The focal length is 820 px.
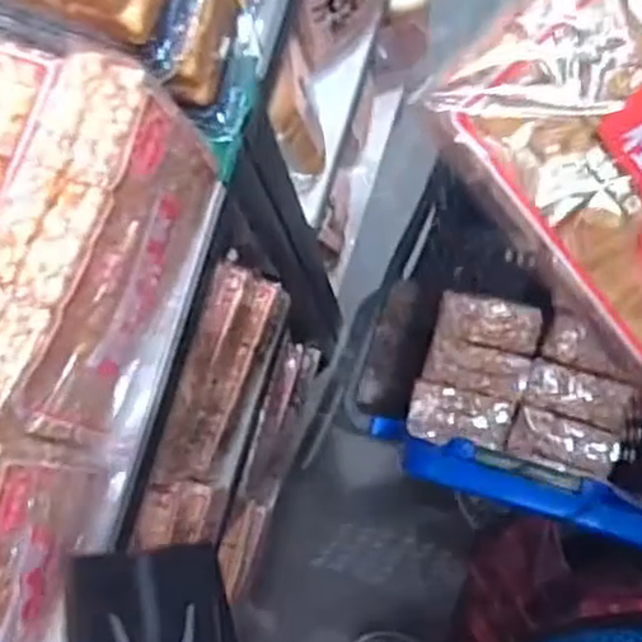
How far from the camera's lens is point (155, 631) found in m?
0.324

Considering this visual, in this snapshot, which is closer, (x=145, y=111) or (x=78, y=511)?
(x=145, y=111)

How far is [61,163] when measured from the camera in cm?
51.9

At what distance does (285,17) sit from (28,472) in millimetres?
418

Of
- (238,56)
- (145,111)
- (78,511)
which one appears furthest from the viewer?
(238,56)

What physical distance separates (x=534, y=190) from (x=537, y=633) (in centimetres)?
36.0

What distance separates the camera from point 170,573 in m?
0.337

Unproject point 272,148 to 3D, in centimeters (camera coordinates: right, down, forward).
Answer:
(-4.4, -14.7, 75.4)

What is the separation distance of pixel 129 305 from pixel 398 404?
0.610 metres

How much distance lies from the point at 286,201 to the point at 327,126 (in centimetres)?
19.0

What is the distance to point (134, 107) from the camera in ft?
1.686

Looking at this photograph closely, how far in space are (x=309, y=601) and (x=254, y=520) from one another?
0.881 ft

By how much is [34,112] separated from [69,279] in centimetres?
11.6

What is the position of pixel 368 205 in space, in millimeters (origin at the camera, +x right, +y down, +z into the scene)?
(71, -171, 1321)

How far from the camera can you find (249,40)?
65.7 cm

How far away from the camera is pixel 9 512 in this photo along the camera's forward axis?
19.40 inches

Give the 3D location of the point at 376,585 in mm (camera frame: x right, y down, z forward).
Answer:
(94, 449, 1341)

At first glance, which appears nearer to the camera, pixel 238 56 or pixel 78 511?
pixel 78 511

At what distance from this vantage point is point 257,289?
0.893 m

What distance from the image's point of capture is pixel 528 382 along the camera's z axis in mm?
1099

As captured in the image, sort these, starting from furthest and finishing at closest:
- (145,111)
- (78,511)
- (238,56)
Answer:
(238,56)
(78,511)
(145,111)

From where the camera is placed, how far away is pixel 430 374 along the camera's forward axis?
113.0 centimetres
